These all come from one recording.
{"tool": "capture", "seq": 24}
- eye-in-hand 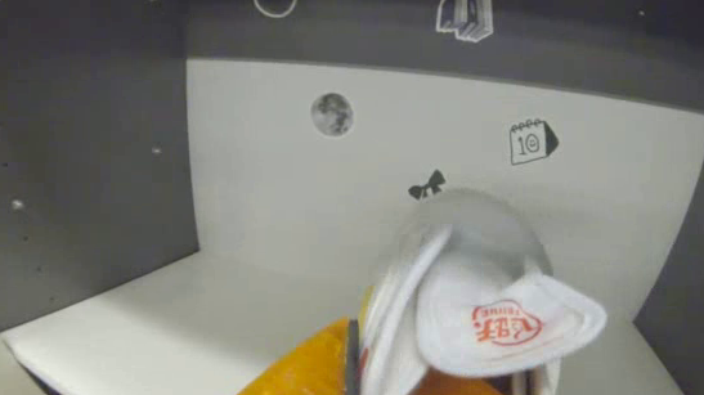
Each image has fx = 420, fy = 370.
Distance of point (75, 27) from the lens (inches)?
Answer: 8.9 in
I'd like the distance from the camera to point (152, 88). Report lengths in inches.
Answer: 13.0 in
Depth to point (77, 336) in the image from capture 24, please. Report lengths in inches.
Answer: 9.5 in
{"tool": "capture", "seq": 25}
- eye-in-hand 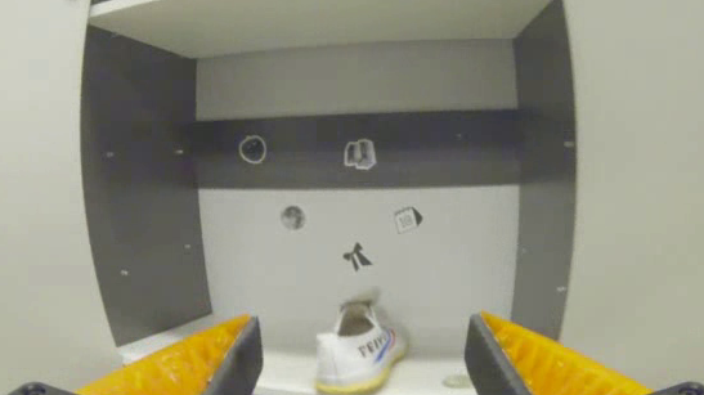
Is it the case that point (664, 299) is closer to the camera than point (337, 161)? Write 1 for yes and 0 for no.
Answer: 1
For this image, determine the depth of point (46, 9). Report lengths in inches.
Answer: 10.7 in
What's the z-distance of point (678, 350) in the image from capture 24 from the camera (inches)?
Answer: 8.9 in
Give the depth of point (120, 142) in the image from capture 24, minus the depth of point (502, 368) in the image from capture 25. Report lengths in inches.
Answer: 8.0 in
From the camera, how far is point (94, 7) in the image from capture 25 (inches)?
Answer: 13.3 in
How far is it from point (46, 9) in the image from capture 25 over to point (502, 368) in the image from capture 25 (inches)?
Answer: 18.1 in
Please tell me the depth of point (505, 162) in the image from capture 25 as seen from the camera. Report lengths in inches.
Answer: 20.9 in
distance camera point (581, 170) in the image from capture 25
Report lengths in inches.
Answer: 11.2 in
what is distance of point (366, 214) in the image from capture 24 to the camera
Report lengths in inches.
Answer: 14.5 in
